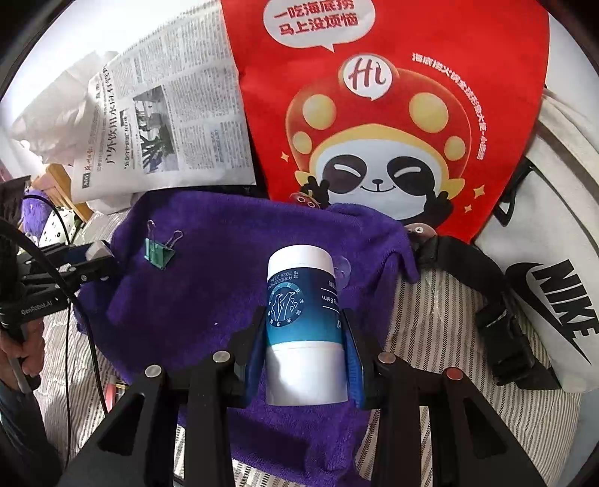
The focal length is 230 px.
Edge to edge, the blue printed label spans 0.031 metres.
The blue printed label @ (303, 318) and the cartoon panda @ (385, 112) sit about 0.141 metres from each other.
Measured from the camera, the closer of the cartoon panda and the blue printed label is the blue printed label.
